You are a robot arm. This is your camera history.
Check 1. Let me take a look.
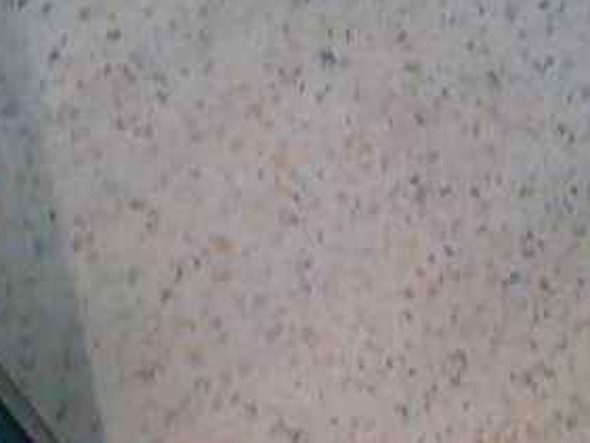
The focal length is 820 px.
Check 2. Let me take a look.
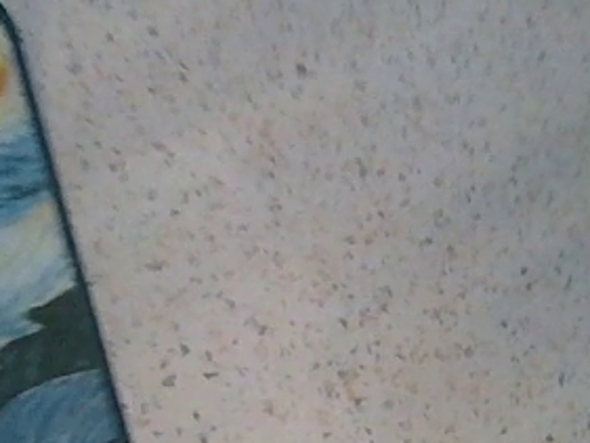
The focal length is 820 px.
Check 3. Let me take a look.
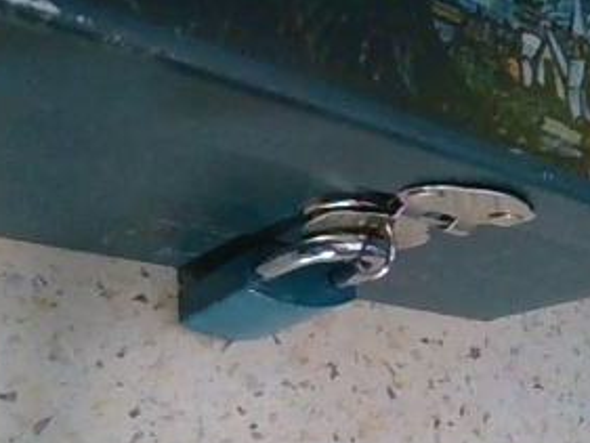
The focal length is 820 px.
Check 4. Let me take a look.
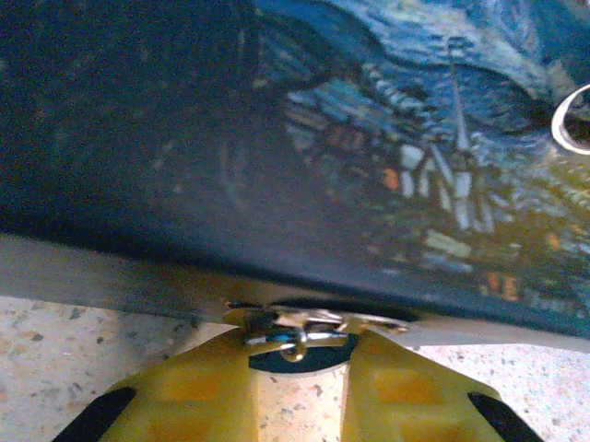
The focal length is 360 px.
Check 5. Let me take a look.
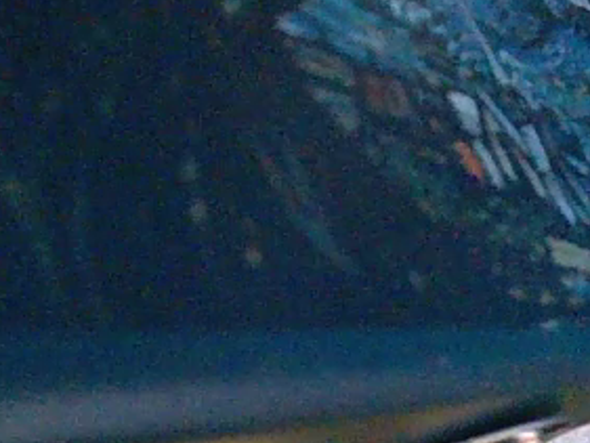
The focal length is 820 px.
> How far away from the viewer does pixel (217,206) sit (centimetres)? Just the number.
4.8
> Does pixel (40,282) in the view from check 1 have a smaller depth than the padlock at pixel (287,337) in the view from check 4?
No
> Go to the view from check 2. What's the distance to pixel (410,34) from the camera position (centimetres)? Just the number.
29.4
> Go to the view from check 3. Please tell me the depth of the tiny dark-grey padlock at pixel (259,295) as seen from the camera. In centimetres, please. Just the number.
13.9
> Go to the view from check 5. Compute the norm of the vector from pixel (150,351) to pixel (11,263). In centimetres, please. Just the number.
0.8
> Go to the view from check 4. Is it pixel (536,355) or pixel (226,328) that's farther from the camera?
pixel (536,355)
